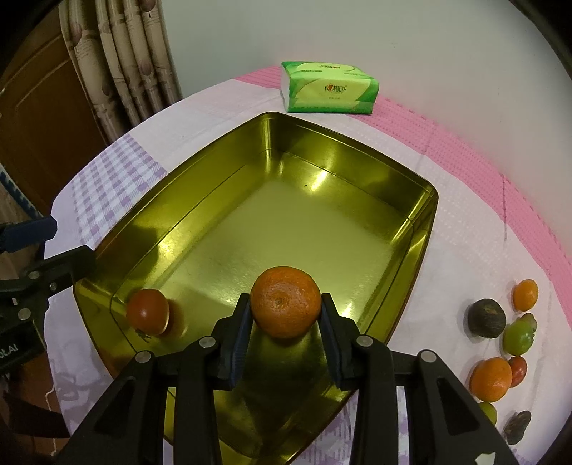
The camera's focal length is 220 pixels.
> Which way should the smaller red-orange fruit @ x=147, y=310 be pushed to move it toward the nearest side edge of the photo, left or right?
left
> If you stood behind the lens, would the green tissue pack be on your right compared to the smaller red-orange fruit @ x=147, y=310?
yes
> A scan reads the image's pixels row by row starting from the bottom. Which does it reach first, the green tissue pack or the smaller red-orange fruit @ x=147, y=310?
the smaller red-orange fruit
